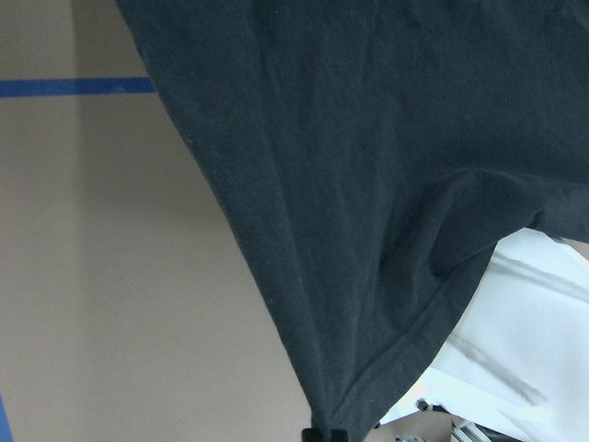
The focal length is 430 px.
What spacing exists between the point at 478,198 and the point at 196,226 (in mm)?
220

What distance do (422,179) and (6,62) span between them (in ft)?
0.920

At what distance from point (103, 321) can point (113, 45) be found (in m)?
0.191

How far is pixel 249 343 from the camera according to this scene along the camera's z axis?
1.204 feet

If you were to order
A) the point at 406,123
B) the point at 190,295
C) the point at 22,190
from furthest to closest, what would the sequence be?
the point at 190,295 → the point at 406,123 → the point at 22,190

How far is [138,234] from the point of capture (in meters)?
0.304

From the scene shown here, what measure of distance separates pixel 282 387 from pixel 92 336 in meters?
0.173

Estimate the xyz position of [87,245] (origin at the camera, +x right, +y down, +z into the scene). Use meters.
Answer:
(-0.142, 0.015, 0.293)

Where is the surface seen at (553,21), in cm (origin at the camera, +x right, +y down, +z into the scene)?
(21.9, -17.1, 36.0)

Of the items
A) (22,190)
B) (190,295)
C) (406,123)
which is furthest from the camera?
(190,295)

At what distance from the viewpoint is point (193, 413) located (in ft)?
1.198

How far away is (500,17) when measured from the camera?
13.29 inches

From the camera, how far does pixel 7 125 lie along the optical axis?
25.7 cm

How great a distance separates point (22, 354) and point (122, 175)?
0.145 m

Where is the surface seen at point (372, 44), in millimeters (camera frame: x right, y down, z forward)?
(52, -121, 290)

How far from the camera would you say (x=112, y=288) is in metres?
0.308

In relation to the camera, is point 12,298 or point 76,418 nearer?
point 12,298

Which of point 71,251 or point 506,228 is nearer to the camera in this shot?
point 71,251

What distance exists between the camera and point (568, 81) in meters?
0.368

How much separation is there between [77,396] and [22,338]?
2.46 inches

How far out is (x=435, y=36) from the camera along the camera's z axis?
0.314 m

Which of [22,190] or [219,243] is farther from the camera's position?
[219,243]

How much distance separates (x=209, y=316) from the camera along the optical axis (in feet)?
1.131
